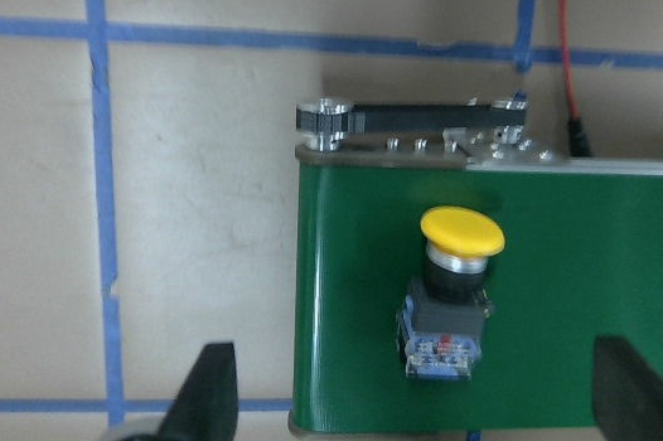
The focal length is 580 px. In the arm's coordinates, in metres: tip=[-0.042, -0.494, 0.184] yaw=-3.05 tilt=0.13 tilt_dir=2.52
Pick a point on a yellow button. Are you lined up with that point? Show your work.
Yellow button: at (463, 233)
Spot straight below the gripper: (365, 211)
Gap right in the picture ≈ 0.043 m
Gap up in the picture ≈ -0.008 m
Picture right, in the arm's axes = (cos(yaw), sin(yaw)) = (cos(-3.05), sin(-3.05)) = (-0.996, -0.091)
Picture up, in the arm's axes = (-sin(yaw), cos(yaw)) = (0.091, -0.996)
Move = gap right · picture right + gap up · picture up = 0.043 · (-0.996, -0.091) + (-0.008) · (0.091, -0.996) = (-0.044, 0.004) m
Goal = tip + move = (-0.042, -0.494) + (-0.044, 0.004) = (-0.086, -0.490) m
Length of the move = √((-0.044)² + 0.004²) = 0.044 m
Lined up (within 0.02 m)? 0.044 ≥ 0.02, so no
